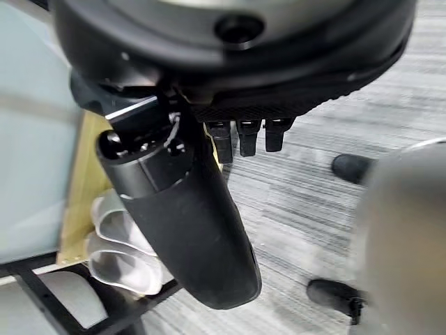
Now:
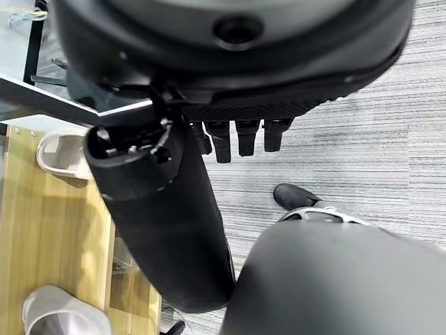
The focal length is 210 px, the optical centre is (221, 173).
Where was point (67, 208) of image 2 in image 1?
hidden
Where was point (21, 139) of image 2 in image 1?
hidden
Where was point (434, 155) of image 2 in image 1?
out of view
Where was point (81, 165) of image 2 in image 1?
hidden
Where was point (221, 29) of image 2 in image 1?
on the gripper
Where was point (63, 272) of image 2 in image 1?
hidden
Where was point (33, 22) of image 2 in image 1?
out of view
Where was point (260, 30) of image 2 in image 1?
on the gripper
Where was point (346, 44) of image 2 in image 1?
on the gripper
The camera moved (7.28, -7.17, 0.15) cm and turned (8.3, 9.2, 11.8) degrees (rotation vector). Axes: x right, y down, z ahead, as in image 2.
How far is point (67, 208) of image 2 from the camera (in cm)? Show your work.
Match in image 1: hidden, so can't triangulate
Depth ≈ 46.5 cm
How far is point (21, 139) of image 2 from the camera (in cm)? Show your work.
Match in image 1: hidden, so can't triangulate
Depth ≈ 42.6 cm
